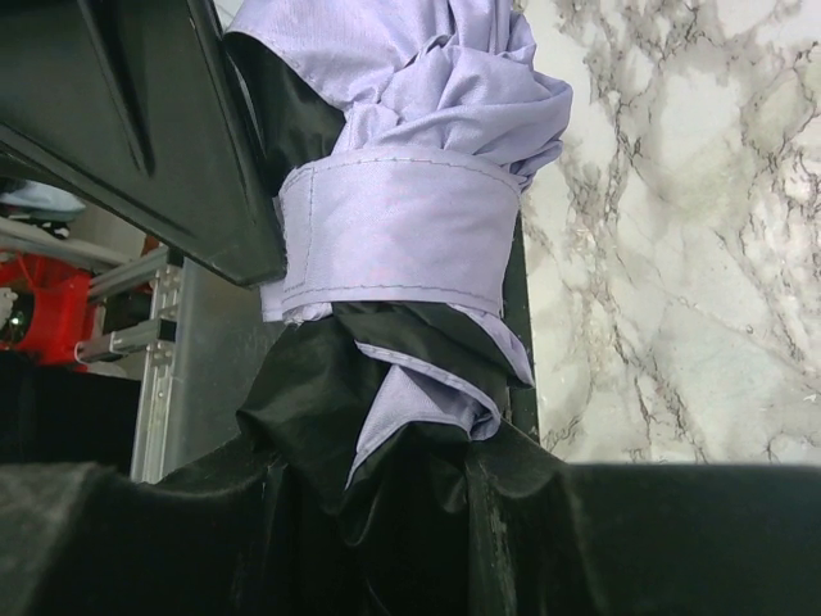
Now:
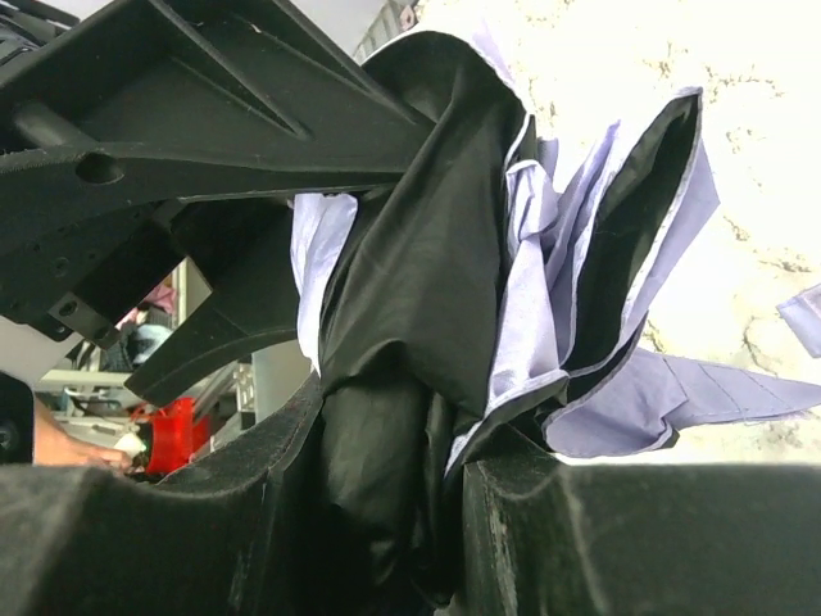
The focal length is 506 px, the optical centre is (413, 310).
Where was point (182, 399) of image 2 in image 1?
[77, 276]
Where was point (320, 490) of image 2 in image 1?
on the gripper
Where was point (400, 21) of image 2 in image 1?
out of view
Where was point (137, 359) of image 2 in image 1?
[3, 199]
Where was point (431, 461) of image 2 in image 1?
moved
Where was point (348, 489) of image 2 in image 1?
moved
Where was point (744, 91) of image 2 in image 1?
out of view
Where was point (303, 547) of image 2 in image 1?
on the gripper
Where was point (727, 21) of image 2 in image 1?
out of view
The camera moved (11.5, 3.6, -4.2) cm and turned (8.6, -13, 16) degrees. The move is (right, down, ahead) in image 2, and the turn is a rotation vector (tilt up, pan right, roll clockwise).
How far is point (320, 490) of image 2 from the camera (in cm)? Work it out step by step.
Same point in image 1: it moves with the camera, so can't triangulate
Depth ≈ 8.6 cm
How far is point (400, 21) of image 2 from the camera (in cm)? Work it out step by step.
Same point in image 1: out of view, so can't triangulate
Depth ≈ 63.1 cm
